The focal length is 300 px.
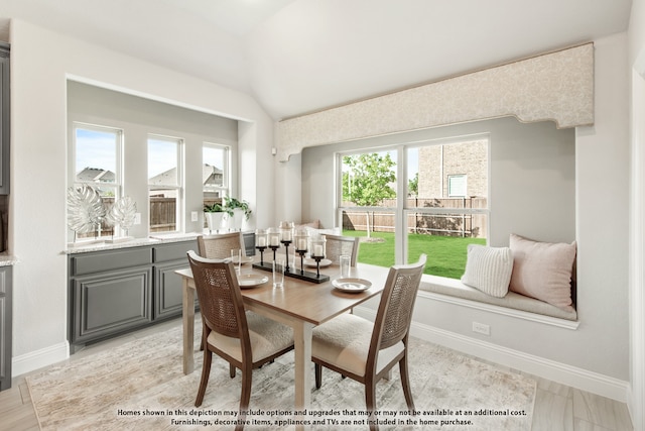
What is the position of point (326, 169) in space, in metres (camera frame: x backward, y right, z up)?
(-4.38, 0.05, 0.68)

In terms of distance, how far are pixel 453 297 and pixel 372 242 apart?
55.8 inches

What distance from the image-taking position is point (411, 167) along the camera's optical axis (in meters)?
3.64

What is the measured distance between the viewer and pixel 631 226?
1.94 m

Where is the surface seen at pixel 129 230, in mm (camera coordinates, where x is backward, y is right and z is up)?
(-3439, -2219, -174)

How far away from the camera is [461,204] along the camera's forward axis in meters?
3.26

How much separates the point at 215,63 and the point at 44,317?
2.97m

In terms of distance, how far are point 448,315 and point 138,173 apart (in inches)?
145

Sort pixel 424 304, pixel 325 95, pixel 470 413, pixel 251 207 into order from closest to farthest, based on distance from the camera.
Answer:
pixel 470 413
pixel 424 304
pixel 325 95
pixel 251 207

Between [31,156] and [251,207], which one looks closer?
[31,156]

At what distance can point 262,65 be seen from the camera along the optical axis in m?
3.57

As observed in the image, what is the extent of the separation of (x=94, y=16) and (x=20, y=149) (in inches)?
50.5

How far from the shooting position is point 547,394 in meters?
2.13

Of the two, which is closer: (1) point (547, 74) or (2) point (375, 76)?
(1) point (547, 74)

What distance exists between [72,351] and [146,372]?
0.90 m

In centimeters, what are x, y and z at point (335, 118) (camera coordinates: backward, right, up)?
(-362, 15, 117)

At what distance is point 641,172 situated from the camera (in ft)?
5.29

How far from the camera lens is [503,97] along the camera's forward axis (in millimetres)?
2461

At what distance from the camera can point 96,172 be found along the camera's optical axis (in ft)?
10.6

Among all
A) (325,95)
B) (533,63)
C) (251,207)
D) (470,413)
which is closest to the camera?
(470,413)

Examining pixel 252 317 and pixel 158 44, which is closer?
pixel 252 317

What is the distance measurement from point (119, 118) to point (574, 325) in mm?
4650

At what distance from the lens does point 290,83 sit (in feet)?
11.9
